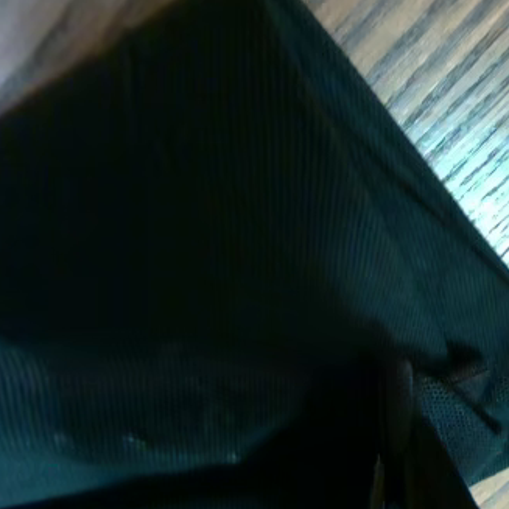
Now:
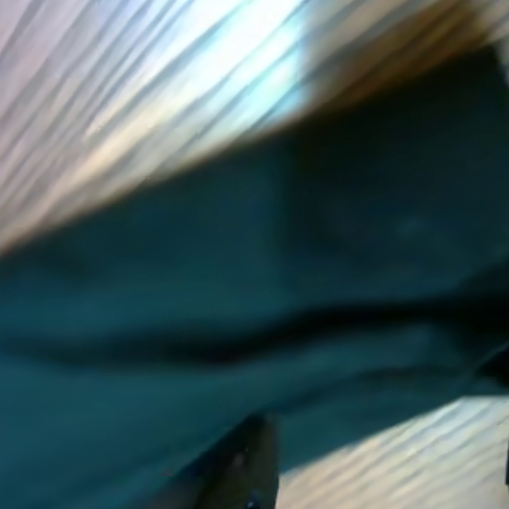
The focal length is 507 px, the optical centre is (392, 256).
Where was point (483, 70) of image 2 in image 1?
[263, 30]
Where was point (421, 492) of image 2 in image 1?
out of view
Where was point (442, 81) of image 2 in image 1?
[190, 62]
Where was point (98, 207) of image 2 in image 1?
out of view
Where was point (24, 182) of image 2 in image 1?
out of view
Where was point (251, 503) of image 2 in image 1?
on the gripper
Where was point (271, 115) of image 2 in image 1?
out of view
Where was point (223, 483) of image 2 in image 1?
on the gripper
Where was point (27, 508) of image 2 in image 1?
out of view
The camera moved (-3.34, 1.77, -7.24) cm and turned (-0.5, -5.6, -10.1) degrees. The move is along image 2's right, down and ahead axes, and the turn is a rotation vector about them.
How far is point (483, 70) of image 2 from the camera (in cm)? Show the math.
In image 1: (263, 30)
Lens distortion: small
With the camera's turn undone = (263, 30) rotated by (0.5, 5.6, 10.1) degrees = (355, 14)
Shift in x = 355 − 483 = -128 px
Pixels from centre = 355 − 392 = -37 px
Depth = (focal length × move right − pixels from centre × move ahead) ÷ shift = (507 × (-3.34) − (-37) × (-7.24)) ÷ (-128) = (-1693.38 − 267.88) ÷ (-128) = -1961.26 ÷ (-128) = 15.3 cm
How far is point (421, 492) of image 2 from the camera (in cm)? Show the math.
In image 1: out of view, so can't triangulate
Estimated depth ≈ 26.4 cm
